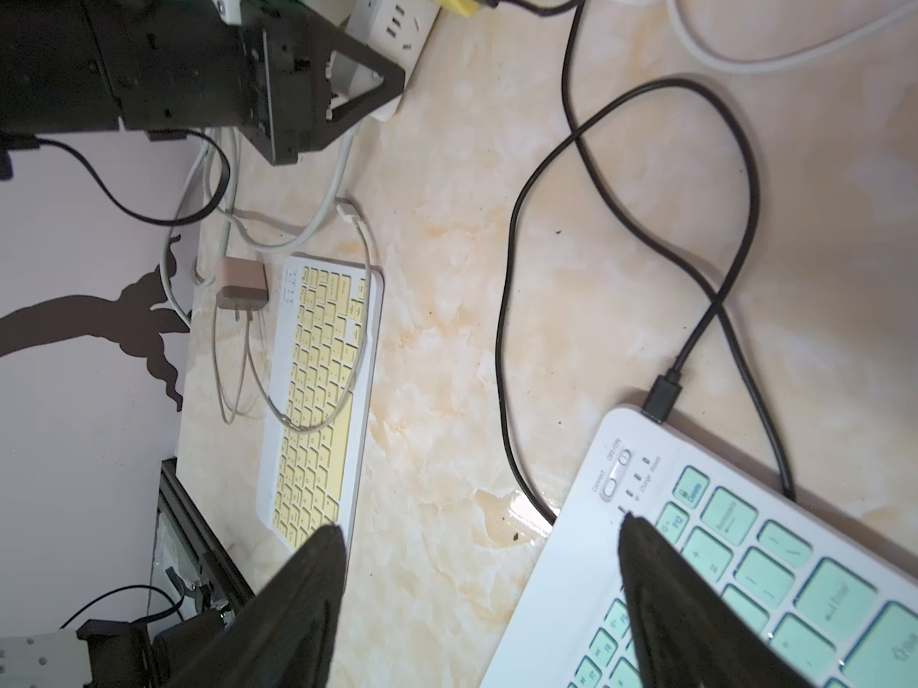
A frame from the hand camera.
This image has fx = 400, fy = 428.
1. Is the black plug on the gripper's right or left side?
Right.
2. What's the approach distance from the fingertips to the green keyboard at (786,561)? Roughly is fine.
Roughly 30 millimeters.
3. Is the green keyboard located on the left relative to the gripper in this image? True or false?
False.
